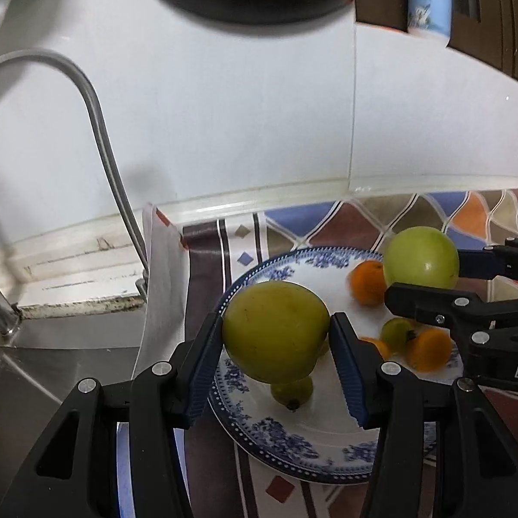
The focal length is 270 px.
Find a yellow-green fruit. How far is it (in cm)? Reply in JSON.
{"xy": [274, 331], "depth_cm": 9.4}
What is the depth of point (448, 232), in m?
0.311
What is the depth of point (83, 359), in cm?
20.5
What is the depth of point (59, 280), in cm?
26.9
